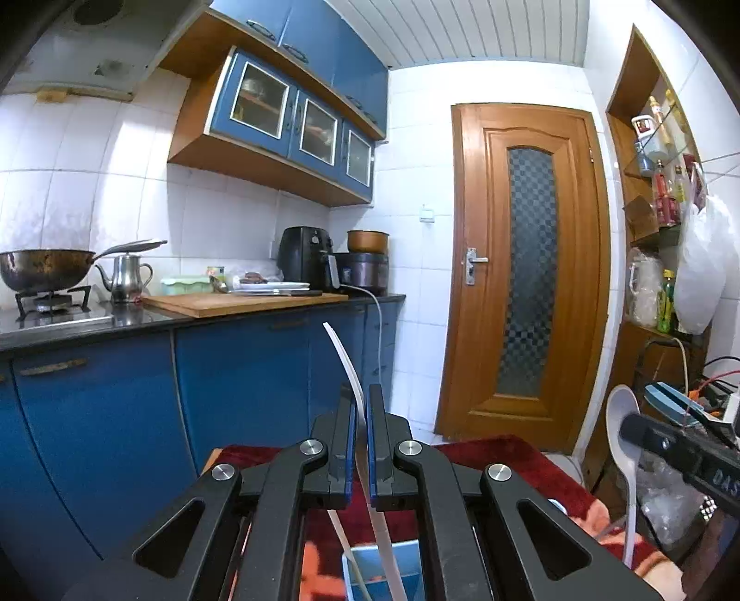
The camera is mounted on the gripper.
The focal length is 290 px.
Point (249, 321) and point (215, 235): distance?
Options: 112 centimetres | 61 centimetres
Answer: 61 centimetres
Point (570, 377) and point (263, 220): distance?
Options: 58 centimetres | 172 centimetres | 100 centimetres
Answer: 172 centimetres
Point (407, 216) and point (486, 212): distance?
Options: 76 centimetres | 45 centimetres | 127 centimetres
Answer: 45 centimetres
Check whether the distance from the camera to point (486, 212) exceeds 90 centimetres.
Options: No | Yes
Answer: Yes
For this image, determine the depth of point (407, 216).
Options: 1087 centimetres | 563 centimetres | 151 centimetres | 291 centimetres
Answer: 151 centimetres
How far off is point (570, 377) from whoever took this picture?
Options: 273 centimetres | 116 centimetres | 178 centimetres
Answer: 116 centimetres
